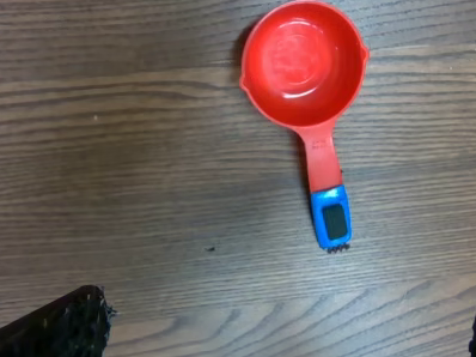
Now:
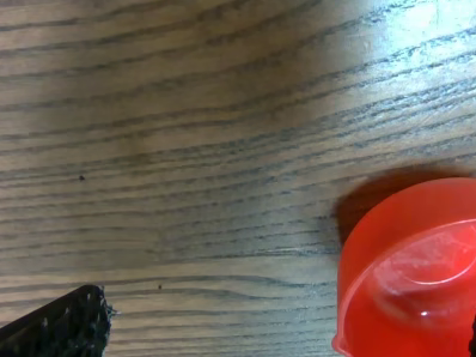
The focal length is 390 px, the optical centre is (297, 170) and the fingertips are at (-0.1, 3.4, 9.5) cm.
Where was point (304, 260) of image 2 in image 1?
[224, 70]
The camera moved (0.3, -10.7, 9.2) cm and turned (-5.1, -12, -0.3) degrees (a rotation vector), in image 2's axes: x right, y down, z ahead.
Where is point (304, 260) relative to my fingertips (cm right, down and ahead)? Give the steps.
Same point in image 1: (224, 70)
Lens distortion: small
With the camera's turn undone = (224, 70) rotated by (5.1, 12, 0.3) degrees = (306, 34)
Shift in y = 34 - 260 = -226 px
Pixels from centre = 34 - 170 = -136 px
Depth = (focal length * move down - pixels from centre * move ahead) / shift = (390 * (-10.7) - (-136) * 9.2) / (-226) = (-4173 - (-1251.2)) / (-226) = -2921.8 / (-226) = 12.9 cm
Right of the camera = (x - centre x) * depth / focal length = (304 - 297) * 12.9 / 390 = 0.2 cm
Down from the camera = (y - centre y) * depth / focal length = (260 - 170) * 12.9 / 390 = 3.0 cm
Offset = (right, down, depth) - fingertips = (0.2, 3.0, 12.9) - (-0.1, 3.4, 9.5) = (0.3, -0.4, 3.4) cm
Is that point where the fingertips would close? no
